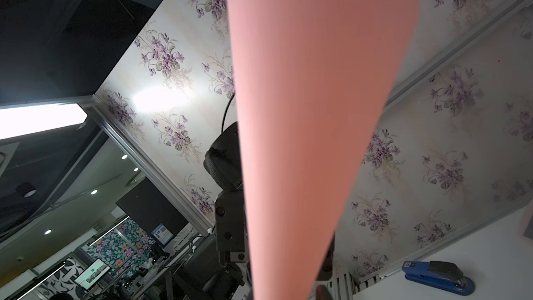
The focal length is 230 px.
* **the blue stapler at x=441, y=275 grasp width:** 0.06 metres.
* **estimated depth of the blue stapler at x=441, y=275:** 0.53 metres.
